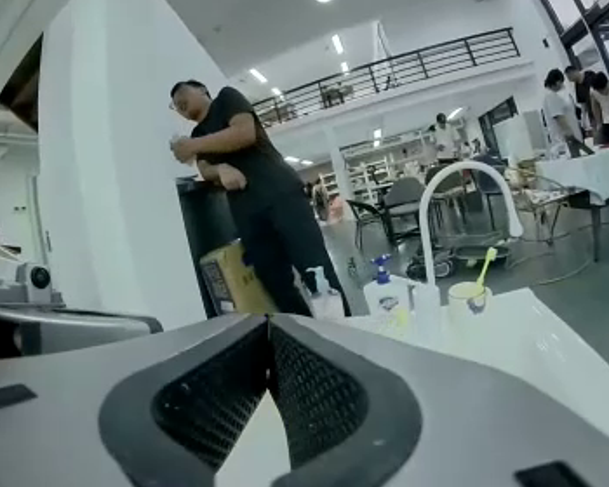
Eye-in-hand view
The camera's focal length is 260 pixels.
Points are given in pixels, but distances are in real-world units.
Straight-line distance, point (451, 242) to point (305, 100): 574 centimetres.
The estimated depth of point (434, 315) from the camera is 56 centimetres.
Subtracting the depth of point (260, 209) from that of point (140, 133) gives -45 centimetres.
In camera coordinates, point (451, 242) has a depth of 262 centimetres.
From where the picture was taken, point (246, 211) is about 112 centimetres away.
